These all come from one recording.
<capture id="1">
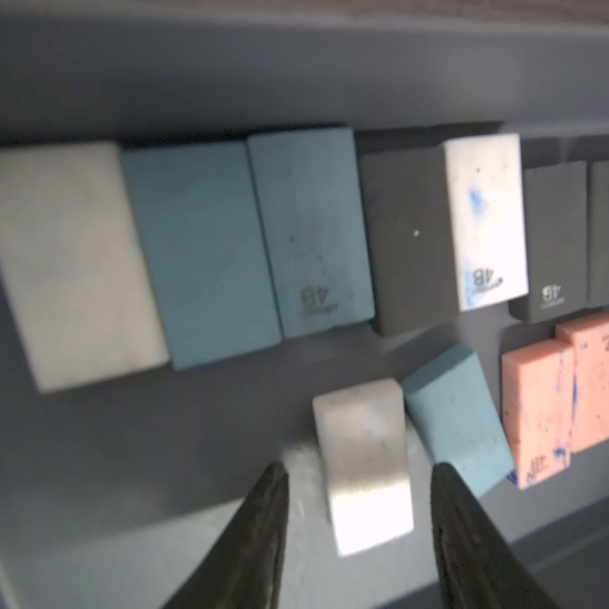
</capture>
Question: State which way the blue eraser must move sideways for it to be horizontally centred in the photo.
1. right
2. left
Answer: 2

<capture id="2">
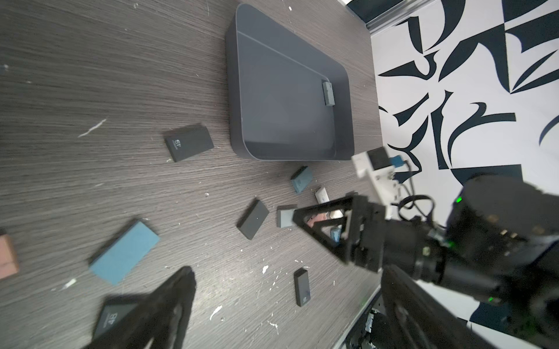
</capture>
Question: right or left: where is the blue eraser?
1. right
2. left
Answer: 2

